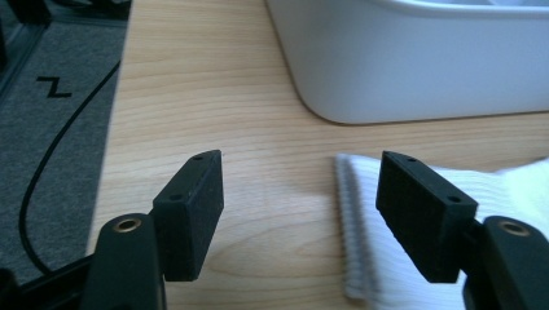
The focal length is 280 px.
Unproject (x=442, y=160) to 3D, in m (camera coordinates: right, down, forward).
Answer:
(0.133, 0.004, 0.222)

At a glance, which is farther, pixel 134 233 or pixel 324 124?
pixel 324 124

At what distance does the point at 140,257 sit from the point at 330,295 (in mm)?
135

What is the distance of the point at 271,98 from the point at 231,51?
0.207 feet

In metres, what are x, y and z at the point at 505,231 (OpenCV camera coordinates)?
(0.052, 0.017, 0.062)

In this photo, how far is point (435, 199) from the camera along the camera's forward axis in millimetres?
74

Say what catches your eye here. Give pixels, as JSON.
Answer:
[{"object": "ribbed cuff", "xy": [352, 233]}]

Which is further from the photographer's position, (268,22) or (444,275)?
(268,22)

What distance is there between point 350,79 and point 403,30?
1.67 inches

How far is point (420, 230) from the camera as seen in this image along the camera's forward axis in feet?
0.262

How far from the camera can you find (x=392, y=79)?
7.15 inches

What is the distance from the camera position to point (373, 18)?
14.8 cm

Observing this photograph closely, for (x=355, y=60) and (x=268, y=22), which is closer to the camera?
(x=355, y=60)

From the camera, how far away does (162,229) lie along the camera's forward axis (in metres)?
0.071

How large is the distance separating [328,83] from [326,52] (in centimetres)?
2.3

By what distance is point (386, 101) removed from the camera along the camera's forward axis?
0.655 feet

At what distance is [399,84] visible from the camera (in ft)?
0.612

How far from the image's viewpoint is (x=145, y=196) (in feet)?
0.539
